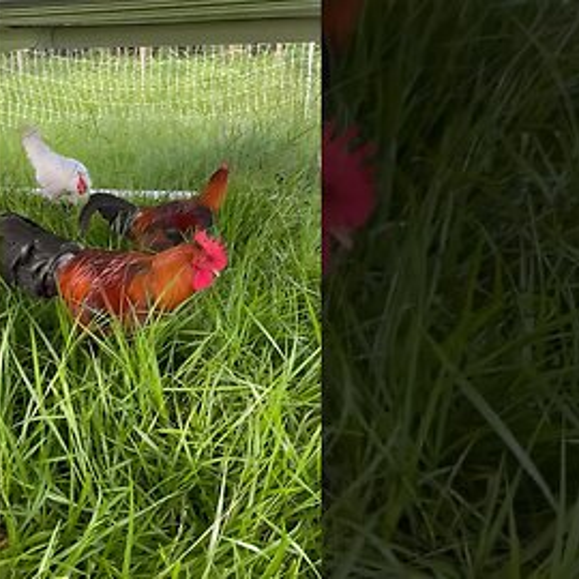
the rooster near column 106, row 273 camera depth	3.84 meters
